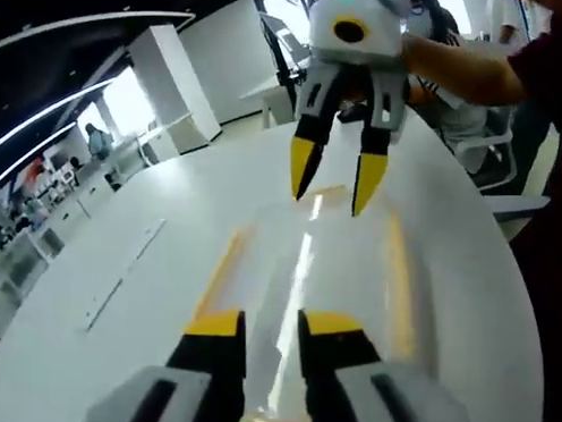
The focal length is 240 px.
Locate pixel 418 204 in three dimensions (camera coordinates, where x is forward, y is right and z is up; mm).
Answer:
(266, 174, 6)

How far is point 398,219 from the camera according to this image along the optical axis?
0.859 ft

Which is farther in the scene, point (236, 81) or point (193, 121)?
point (236, 81)

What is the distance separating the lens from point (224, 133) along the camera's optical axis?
4194 mm

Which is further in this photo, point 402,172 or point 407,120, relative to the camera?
point 407,120

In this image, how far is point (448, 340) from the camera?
0.445ft

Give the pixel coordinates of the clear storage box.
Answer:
(315,280)

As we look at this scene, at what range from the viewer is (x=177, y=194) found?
0.563 metres

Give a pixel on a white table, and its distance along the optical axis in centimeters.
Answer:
[105, 314], 28.3 centimeters

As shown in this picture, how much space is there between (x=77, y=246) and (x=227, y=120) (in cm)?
468.7

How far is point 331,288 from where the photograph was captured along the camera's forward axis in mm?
224

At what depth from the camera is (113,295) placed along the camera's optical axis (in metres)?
0.318

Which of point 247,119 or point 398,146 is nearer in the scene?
point 398,146

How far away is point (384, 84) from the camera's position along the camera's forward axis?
6.51 inches

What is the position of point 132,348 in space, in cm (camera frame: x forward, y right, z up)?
(22.1, -18.4, -17.7)

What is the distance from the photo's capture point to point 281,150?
0.554 meters

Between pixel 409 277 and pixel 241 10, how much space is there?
5075mm

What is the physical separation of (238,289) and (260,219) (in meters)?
0.126

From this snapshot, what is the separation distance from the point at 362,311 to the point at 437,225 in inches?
5.28
